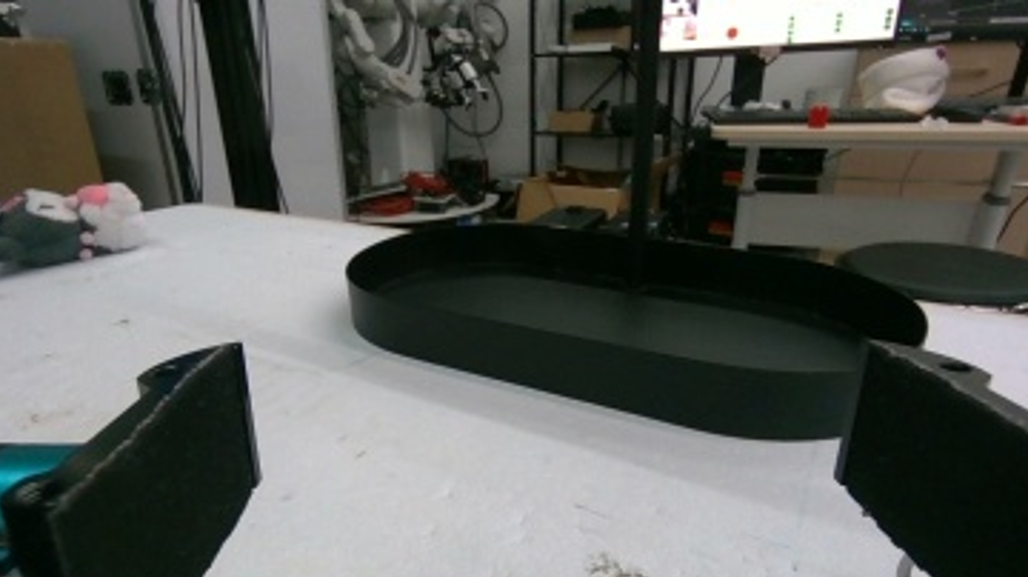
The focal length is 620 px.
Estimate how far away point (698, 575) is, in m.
0.175
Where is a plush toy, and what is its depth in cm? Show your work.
Position in the image: (44, 229)
Endpoints: (42, 191), (47, 262)
Size in pixels = sqrt((47 - 42)^2 + (262 - 191)^2) = 71 px
Real size ≈ 5.5 cm
Distance from the camera = focal length * real size / size in pixels = 620 * 5.5 / 71 = 48.0 cm
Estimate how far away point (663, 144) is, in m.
2.843
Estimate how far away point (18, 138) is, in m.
1.658
